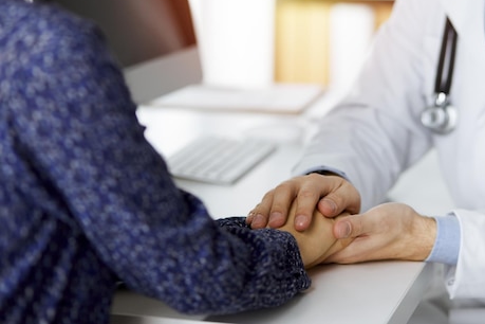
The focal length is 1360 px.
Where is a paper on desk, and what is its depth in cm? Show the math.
Pixel: (243, 99)
Opposite edges: (150, 103), (321, 92)
Apparent size = sqrt((321 - 150)^2 + (103 - 92)^2) = 171 px
Physical size: about 28.2 cm
Depth = focal length * physical size / apparent size = 1360 * 28.2 / 171 = 224.3 cm
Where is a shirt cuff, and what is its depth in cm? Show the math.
Pixel: (446, 240)
Opposite edges: (443, 263), (450, 215)
Apparent size = sqrt((450 - 443)^2 + (263 - 215)^2) = 49 px
Physical size: about 5.2 cm
Depth = focal length * physical size / apparent size = 1360 * 5.2 / 49 = 144.3 cm
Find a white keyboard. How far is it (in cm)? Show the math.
Pixel: (218, 159)
Opposite edges: (168, 166), (275, 149)
Apparent size = sqrt((275 - 168)^2 + (166 - 149)^2) = 108 px
Physical size: about 14.3 cm
Depth = focal length * physical size / apparent size = 1360 * 14.3 / 108 = 180.1 cm
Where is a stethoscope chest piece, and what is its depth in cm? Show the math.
Pixel: (440, 115)
Opposite edges: (435, 131), (445, 95)
Apparent size = sqrt((445 - 435)^2 + (131 - 95)^2) = 37 px
Physical size: about 4.8 cm
Depth = focal length * physical size / apparent size = 1360 * 4.8 / 37 = 176.4 cm
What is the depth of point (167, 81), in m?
1.828
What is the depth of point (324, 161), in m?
1.640
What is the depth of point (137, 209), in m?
1.163
